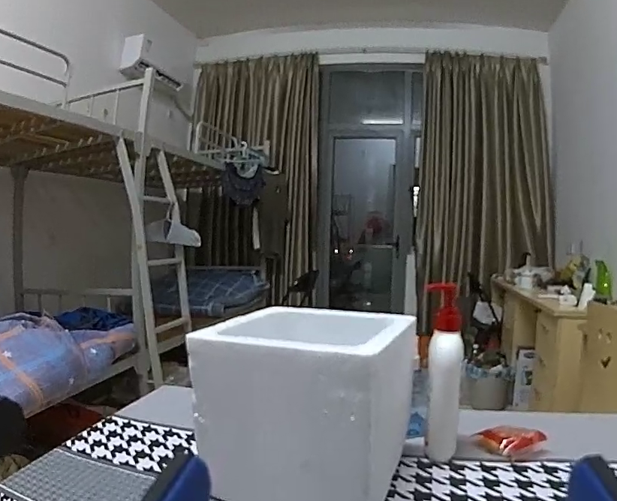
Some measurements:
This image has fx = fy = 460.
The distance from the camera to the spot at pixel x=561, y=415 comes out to 1.8 feet.
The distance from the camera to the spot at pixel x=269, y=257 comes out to 12.9 feet.
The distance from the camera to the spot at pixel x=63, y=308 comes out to 8.5 feet.
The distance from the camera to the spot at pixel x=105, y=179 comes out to 10.4 feet.
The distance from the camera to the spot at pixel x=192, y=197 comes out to 14.3 feet.
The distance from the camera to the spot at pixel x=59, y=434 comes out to 5.5 feet.
